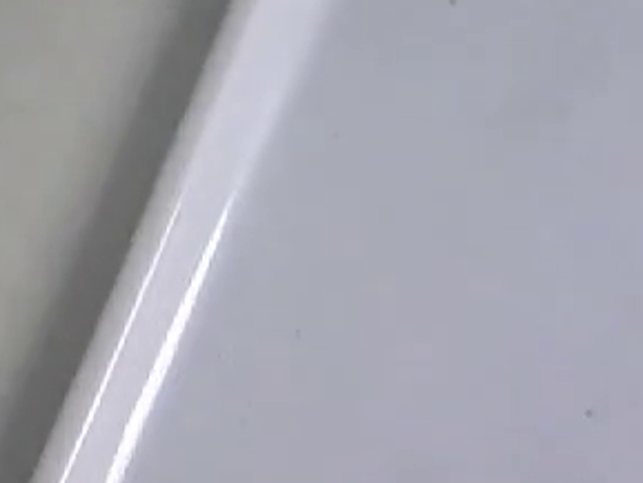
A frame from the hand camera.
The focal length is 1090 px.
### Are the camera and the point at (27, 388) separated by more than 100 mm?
yes

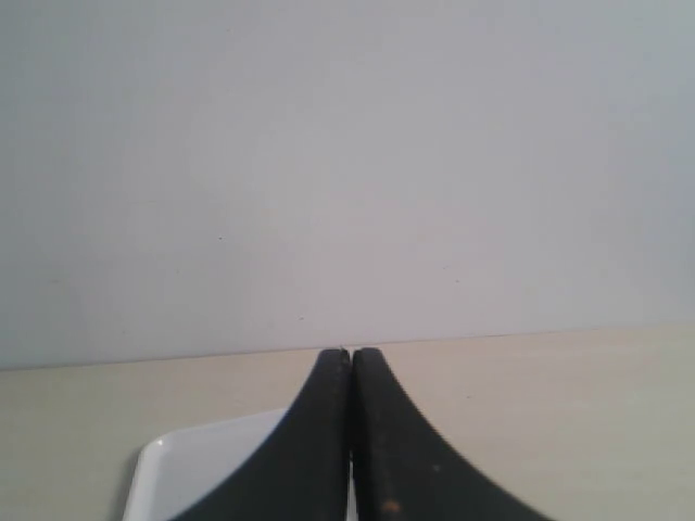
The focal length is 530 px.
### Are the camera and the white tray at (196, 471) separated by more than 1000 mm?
no

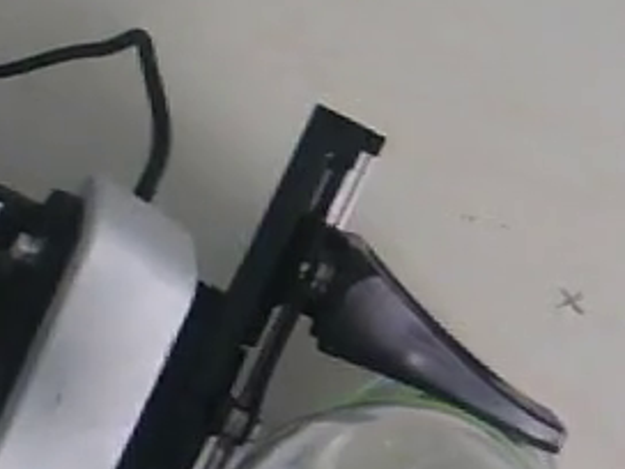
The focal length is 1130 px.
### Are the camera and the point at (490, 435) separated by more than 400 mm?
no

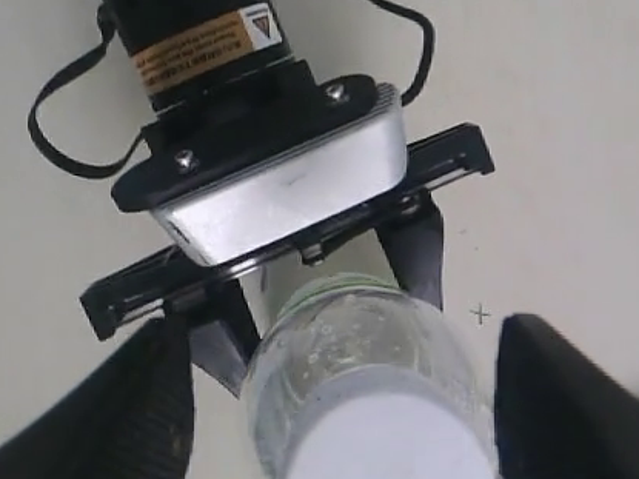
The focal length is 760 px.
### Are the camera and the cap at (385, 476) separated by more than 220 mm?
no

